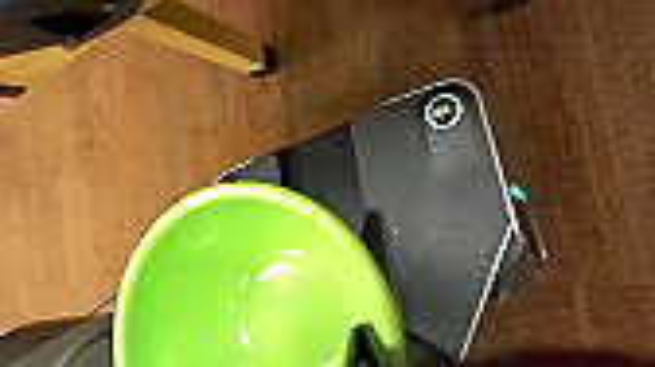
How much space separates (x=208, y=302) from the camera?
0.531ft

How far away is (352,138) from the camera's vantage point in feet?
2.133

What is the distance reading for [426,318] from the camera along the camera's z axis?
56.5 cm

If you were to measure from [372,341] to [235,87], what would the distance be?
3.935 feet

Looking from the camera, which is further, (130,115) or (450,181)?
(130,115)

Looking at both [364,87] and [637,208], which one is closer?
[637,208]

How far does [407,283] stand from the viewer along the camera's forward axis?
22.80 inches

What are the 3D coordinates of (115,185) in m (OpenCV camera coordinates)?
(-1.039, 0.010, 1.729)

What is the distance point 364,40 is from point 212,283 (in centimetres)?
90.1

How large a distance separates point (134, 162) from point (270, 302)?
1.688 metres

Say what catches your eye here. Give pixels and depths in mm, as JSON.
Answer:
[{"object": "yellow table leg", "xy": [204, 40], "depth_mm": 859}, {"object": "bright green bowl", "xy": [255, 283], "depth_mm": 172}]

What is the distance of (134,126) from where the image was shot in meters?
1.612

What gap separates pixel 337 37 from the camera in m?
0.985

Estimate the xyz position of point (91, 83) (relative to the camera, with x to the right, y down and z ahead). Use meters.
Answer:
(-1.234, -0.523, 1.847)

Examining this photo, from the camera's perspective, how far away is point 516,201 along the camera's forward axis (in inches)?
20.34

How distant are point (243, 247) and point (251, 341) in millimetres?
46

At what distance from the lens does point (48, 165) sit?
86.35 inches

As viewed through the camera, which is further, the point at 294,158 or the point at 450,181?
the point at 294,158
